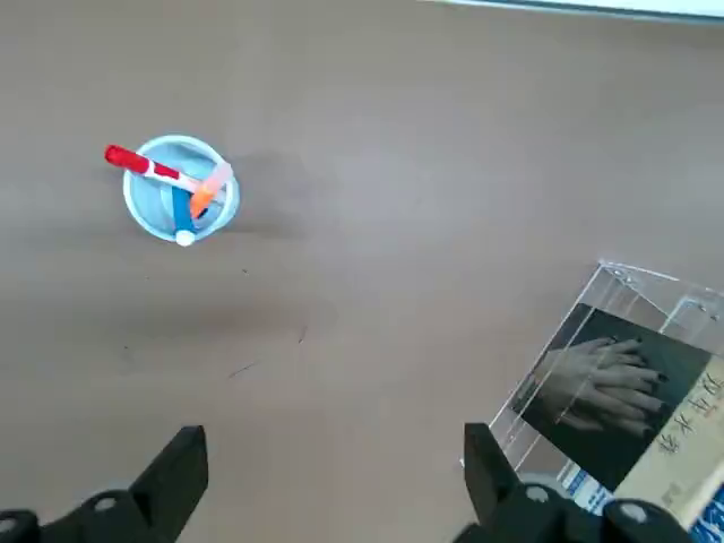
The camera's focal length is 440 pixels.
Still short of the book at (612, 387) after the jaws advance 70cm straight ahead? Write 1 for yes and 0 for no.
0
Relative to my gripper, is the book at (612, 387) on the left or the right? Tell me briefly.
Right for the book at (612, 387).
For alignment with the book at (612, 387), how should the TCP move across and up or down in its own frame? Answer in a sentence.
You'd move 27.4cm to the right and 10.3cm down.
